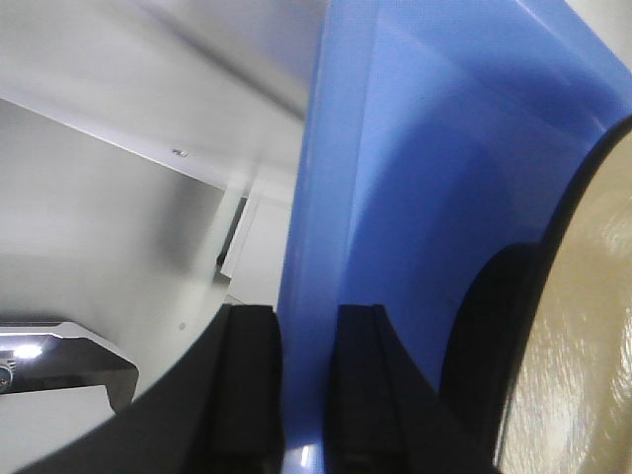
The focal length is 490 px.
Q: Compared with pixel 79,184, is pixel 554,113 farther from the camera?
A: No.
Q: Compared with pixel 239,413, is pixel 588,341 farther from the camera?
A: Yes.
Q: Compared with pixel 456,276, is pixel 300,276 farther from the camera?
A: No.
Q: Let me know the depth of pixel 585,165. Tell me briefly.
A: 13.8 cm.
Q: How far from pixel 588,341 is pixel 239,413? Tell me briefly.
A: It's about 18.8 cm.
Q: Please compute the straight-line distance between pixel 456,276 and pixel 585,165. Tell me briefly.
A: Estimated: 8.2 cm.
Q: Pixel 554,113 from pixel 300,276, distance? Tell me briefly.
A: approx 17.0 cm
